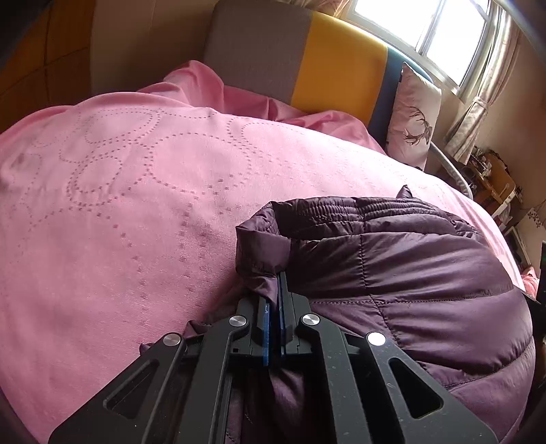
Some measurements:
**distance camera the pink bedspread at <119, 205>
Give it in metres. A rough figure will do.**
The pink bedspread at <119, 205> has a depth from the camera of 0.12 m.

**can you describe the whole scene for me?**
a dark, shiny puffer jacket is bunched up on a bed with a pink quilted cover. behind it is a headboard with grey, yellow and blue sections and a light pillow leaning near it. there's a bright window with a curtain at the top right, and some clutter below it.

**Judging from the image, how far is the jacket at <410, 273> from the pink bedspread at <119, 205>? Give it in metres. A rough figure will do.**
The distance from the jacket at <410, 273> to the pink bedspread at <119, 205> is 0.20 m.

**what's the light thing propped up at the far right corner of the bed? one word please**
pillow

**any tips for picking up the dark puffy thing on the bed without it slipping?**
grab a good thick fold of the fabric and lift slowly, since the slick material can slide out of a light grip.

